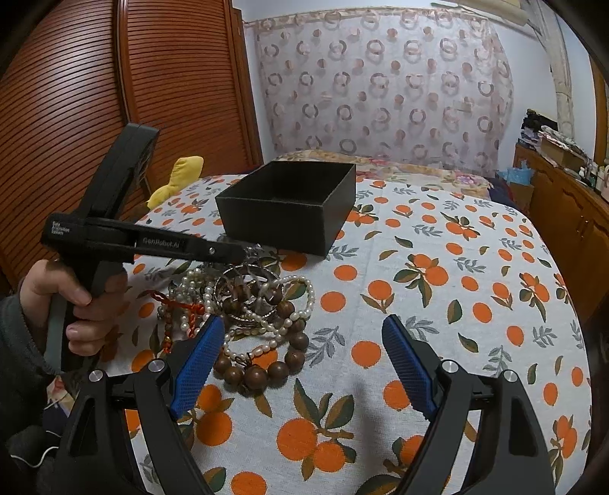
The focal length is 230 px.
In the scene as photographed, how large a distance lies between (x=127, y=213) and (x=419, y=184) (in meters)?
1.31

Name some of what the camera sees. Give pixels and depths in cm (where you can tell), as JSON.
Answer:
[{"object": "box", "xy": [289, 205], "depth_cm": 20.7}, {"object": "patterned curtain", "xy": [381, 83], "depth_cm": 148.7}, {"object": "yellow plush toy", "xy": [179, 179], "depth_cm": 59.6}, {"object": "wooden bead bracelet", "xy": [263, 365]}]

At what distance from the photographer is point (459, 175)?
3.566 ft

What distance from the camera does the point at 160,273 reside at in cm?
24.1

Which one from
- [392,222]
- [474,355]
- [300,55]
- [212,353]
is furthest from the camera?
[300,55]

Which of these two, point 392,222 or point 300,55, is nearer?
point 392,222

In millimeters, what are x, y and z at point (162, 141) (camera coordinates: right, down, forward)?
(-582, -479, 758)

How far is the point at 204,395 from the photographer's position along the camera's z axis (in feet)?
0.43

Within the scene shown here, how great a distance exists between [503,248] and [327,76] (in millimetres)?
2098

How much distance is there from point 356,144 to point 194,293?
210.3 centimetres

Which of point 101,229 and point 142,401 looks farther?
point 101,229

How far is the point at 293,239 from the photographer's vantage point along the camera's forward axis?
233 millimetres

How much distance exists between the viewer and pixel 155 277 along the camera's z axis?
0.24 meters

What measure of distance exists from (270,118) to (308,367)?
2419mm

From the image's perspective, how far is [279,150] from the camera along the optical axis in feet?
7.35

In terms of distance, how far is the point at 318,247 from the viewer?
22.6 centimetres

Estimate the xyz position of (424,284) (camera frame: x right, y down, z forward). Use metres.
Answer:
(0.108, 0.025, 0.189)

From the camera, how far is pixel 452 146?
155.0 cm
